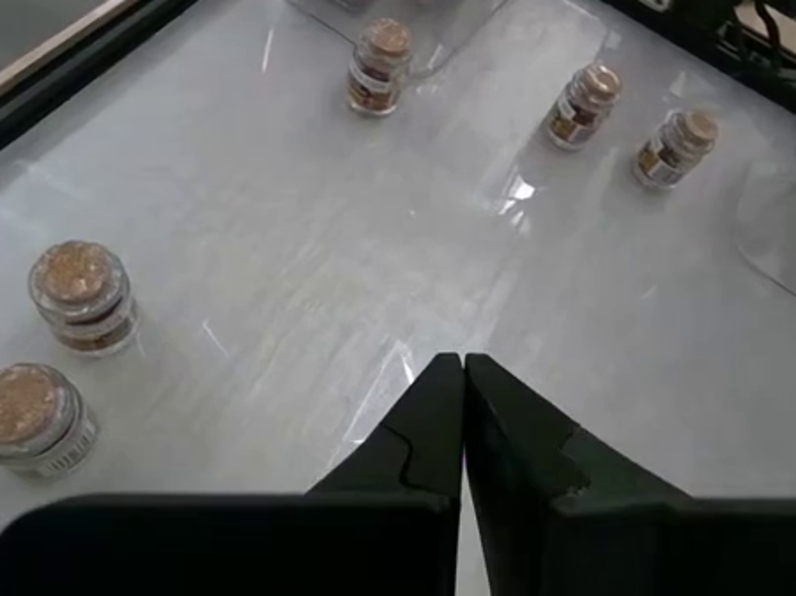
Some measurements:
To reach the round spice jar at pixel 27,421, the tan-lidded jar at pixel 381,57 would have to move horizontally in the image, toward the left.
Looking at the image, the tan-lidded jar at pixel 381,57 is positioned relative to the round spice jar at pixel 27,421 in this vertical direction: up.
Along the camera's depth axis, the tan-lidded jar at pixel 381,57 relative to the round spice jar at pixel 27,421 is farther.
